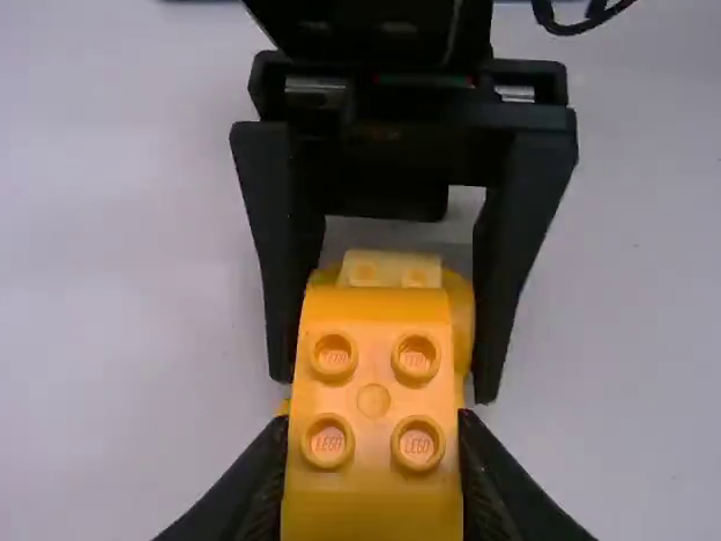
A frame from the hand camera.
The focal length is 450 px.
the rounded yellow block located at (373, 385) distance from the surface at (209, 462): 9.2 cm
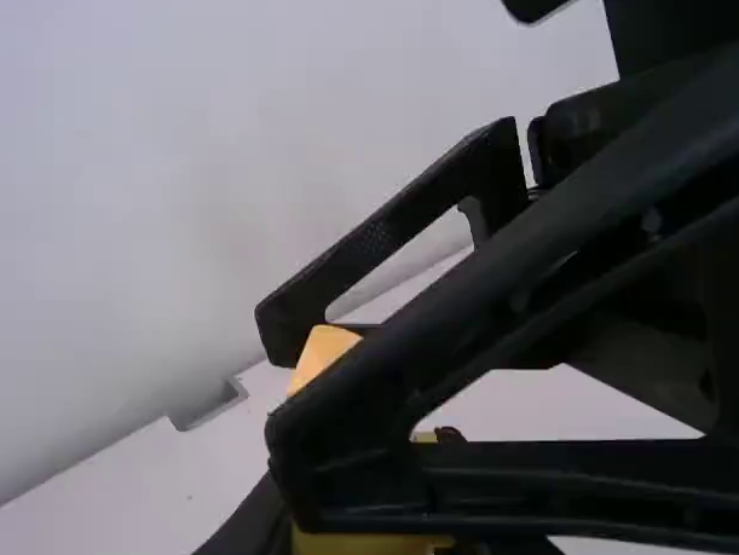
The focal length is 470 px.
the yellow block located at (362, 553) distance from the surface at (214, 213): 35.9 cm
